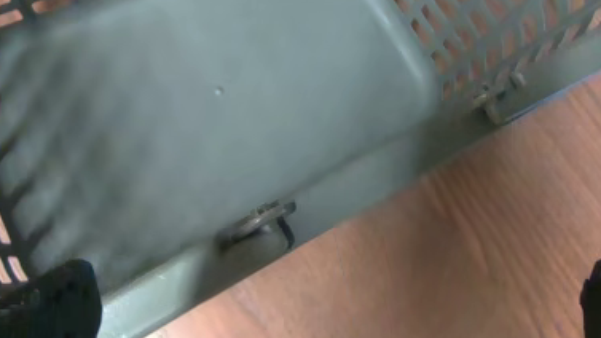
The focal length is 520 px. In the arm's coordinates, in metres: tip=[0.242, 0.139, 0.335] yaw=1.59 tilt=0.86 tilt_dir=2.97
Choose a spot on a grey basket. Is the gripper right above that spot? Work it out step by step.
Grey basket: pixel (185, 21)
Spot straight below the gripper: (239, 310)
Gap right in the image ~ -0.068 m
Gap up in the image ~ 0.246 m
Image right, in the arm's axes = (cos(yaw), sin(yaw)) = (cos(1.59), sin(1.59)) = (-0.019, 1.000)
Image up, in the arm's axes = (-sin(yaw), cos(yaw)) = (-1.000, -0.019)
Move = gap right * image right + gap up * image up = -0.068 * (-0.019, 1.000) + 0.246 * (-1.000, -0.019) = (-0.245, -0.073) m
New position = tip + move = (0.242, 0.139) + (-0.245, -0.073) = (-0.003, 0.066) m
Length of the move = sqrt((-0.245)**2 + (-0.073)**2) = 0.256 m
Lined up (within 0.02 m)? 0.256 >= 0.02, so no
